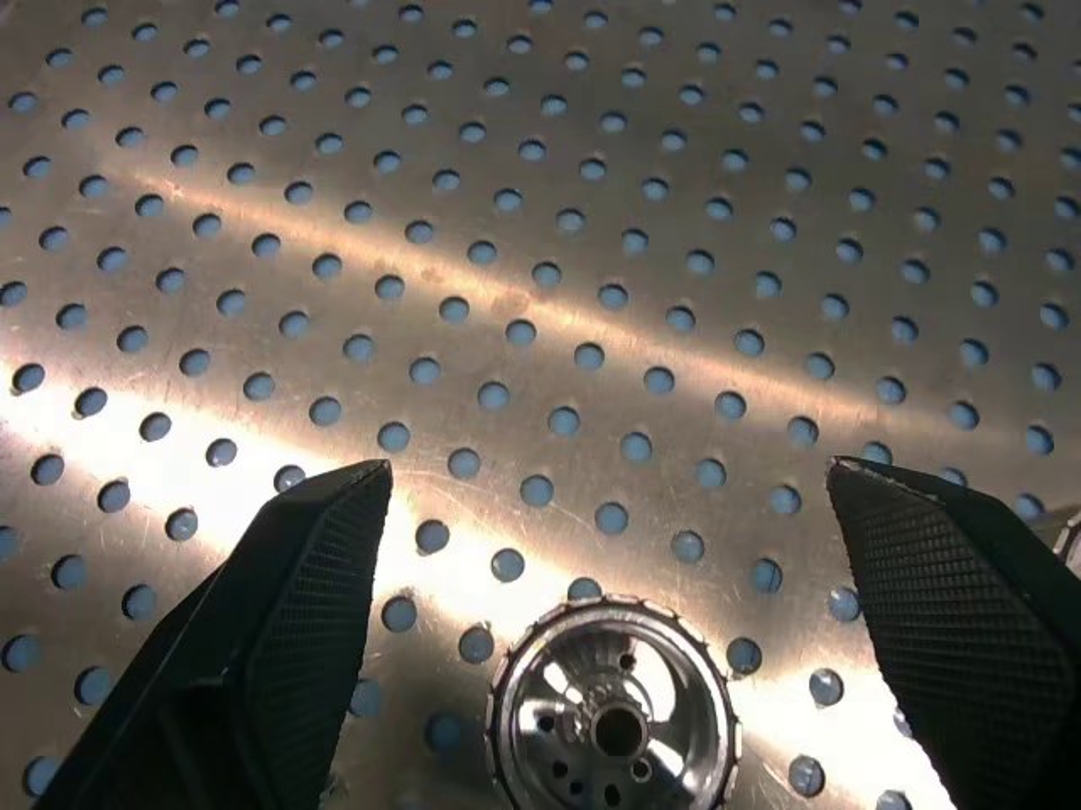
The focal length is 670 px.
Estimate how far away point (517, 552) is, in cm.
13.7
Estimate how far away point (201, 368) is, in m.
0.15
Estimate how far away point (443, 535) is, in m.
0.14
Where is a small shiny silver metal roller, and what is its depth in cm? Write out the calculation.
Location: (612, 721)
Edge pixels: (489, 701), (730, 703)
Apparent span = √((730 − 489)² + (703 − 701)²) = 241 px
Physical span ≈ 3.8 cm
Distance = focal length × physical span ÷ apparent span = 670 × 3.8 ÷ 241 = 10.6 cm
